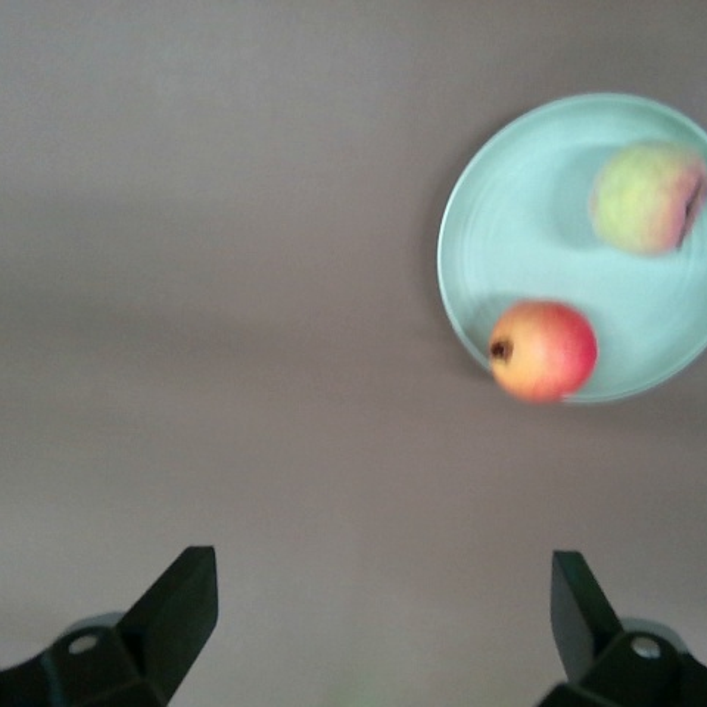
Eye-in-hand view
How far left/right must the TCP travel to sit in line with the mint green plate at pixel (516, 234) in mm?
Right: 83 mm.
How far left/right must the TCP travel to sit in line with the fruit at pixel (542, 342) in mm?
Right: 96 mm.
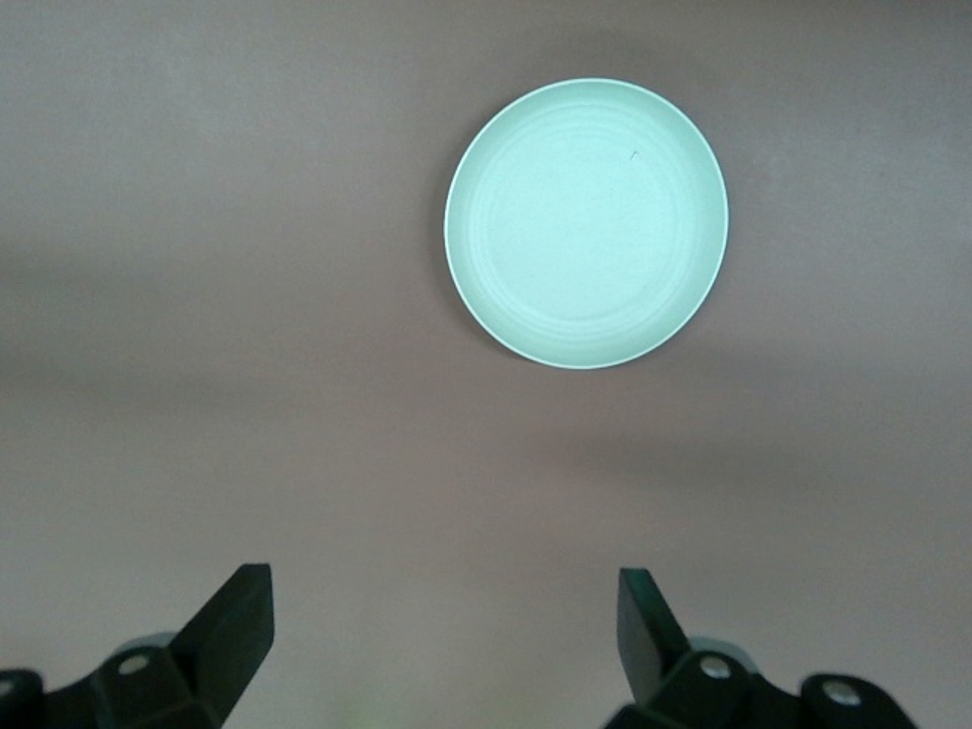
How far left/right must the TCP travel to sit in line with the mint green plate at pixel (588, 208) in mm?
Right: 94 mm.
